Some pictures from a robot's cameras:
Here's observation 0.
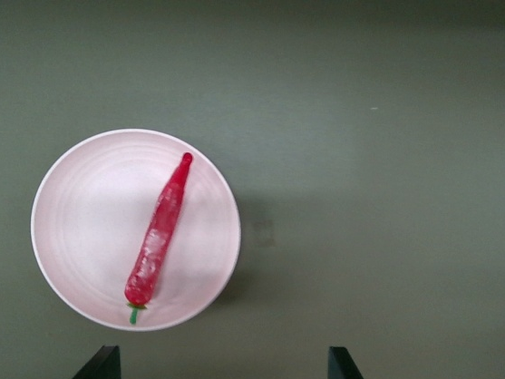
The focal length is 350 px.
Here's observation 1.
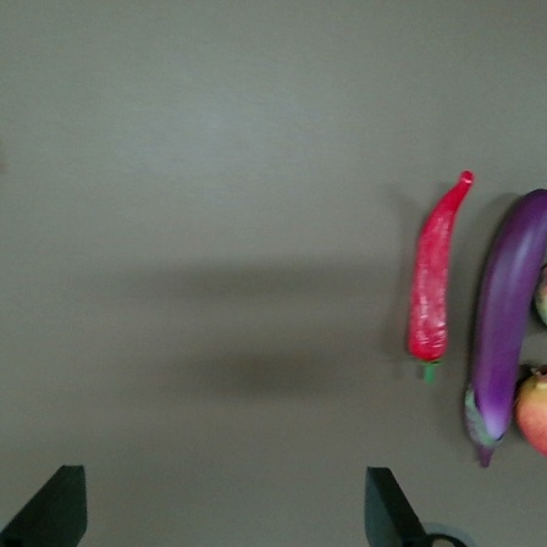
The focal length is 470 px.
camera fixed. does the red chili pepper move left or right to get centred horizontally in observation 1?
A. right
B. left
B
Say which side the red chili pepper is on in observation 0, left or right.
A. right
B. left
B
